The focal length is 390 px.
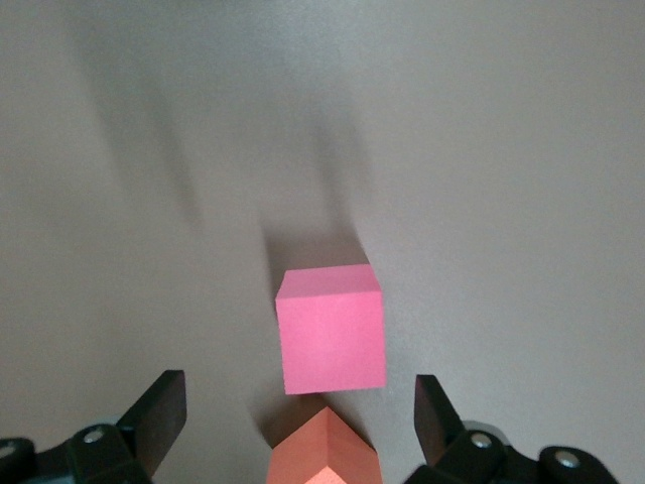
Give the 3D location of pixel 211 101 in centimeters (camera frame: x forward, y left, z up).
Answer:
(25.0, 7.4, 9.3)

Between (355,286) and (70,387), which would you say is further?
(70,387)

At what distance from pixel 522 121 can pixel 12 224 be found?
0.350 m

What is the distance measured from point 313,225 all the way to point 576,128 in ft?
0.610

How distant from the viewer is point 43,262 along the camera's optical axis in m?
0.270

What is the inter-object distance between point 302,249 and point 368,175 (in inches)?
2.64

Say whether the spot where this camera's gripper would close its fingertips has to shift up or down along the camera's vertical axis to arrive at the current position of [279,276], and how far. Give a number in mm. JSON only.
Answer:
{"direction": "up", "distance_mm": 41}

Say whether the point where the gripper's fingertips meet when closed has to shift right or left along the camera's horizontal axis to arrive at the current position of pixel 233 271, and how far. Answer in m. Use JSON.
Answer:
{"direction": "left", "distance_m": 0.054}

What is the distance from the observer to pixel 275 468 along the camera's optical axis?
279 mm

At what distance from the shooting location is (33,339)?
0.282 m

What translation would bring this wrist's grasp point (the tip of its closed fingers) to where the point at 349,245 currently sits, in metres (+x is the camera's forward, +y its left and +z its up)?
(0.107, -0.027, 0.063)

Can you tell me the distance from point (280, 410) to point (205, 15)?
278 millimetres

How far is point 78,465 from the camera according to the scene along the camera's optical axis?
92 millimetres

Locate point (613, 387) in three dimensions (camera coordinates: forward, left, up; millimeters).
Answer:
(297, -221, -108)

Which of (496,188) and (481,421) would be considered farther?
(481,421)

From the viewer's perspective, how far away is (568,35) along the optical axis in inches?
9.62

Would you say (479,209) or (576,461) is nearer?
(576,461)

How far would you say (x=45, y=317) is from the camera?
0.915 ft

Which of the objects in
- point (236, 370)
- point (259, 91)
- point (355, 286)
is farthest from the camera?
point (236, 370)

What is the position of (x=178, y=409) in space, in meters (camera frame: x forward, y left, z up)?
(0.144, 0.054, -0.061)

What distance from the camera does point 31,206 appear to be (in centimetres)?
26.2

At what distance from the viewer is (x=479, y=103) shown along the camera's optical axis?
0.252m

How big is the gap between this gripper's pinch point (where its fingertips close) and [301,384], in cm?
6.7

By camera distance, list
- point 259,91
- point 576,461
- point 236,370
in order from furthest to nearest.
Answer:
point 236,370, point 259,91, point 576,461

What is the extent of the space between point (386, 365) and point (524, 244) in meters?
0.132

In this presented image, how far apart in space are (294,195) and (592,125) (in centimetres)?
20.2

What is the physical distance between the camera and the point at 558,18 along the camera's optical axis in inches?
9.54
